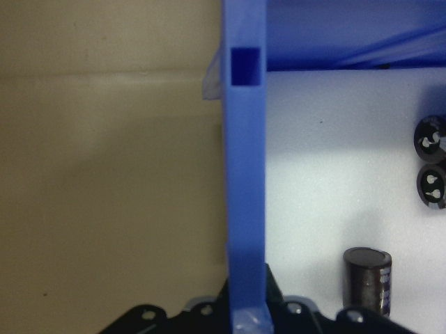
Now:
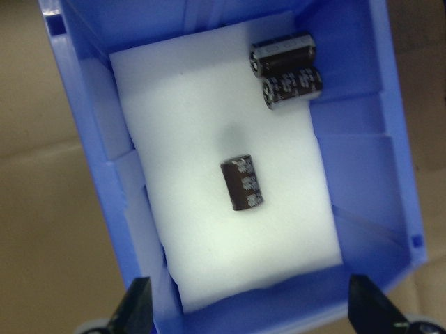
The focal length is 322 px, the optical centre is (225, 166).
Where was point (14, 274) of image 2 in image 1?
[33, 217]
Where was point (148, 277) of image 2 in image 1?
on the gripper
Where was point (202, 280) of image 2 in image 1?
hidden
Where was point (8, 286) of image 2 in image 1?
[23, 229]
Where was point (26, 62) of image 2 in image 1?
out of view
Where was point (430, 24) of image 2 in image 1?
out of view
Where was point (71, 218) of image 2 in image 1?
[110, 170]
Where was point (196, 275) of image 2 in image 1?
hidden
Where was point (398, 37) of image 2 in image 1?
out of view
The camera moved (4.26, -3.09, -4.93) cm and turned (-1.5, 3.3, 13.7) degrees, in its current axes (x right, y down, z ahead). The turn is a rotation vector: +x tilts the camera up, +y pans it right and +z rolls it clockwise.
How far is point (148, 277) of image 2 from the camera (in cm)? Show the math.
Same point in image 1: it moves with the camera, so can't triangulate
Depth ≈ 14.3 cm
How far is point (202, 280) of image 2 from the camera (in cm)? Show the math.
Same point in image 1: hidden, so can't triangulate
Depth ≈ 33.8 cm
